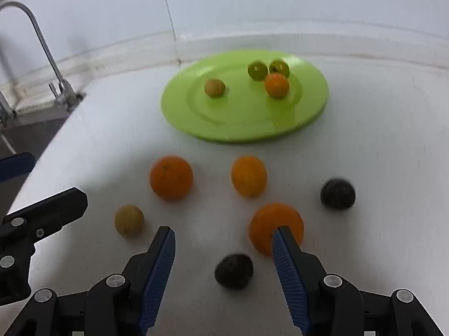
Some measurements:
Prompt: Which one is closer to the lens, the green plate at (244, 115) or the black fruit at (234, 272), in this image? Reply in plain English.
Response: When the green plate at (244, 115) and the black fruit at (234, 272) are compared by distance to the camera, the closer is the black fruit.

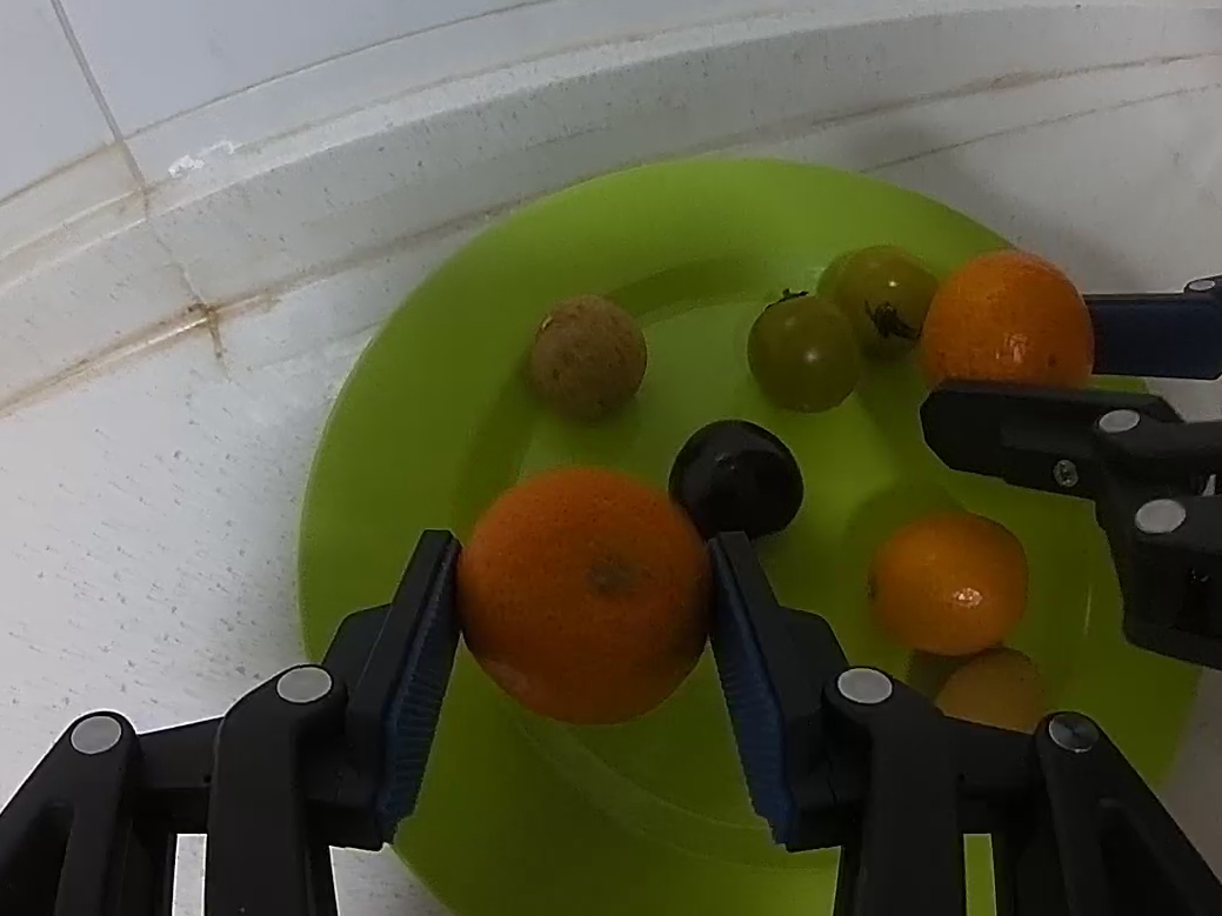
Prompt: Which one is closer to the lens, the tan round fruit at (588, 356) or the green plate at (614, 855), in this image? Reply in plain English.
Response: When the tan round fruit at (588, 356) and the green plate at (614, 855) are compared by distance to the camera, the closer is the green plate.

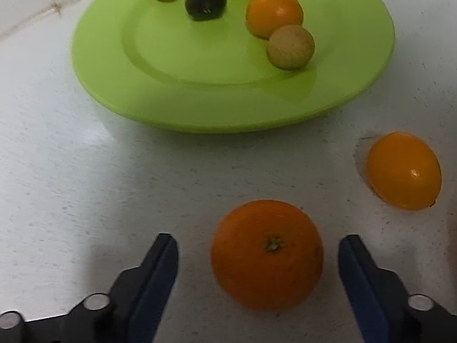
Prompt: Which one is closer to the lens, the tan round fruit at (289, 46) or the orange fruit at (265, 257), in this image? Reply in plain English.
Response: When the tan round fruit at (289, 46) and the orange fruit at (265, 257) are compared by distance to the camera, the closer is the orange fruit.

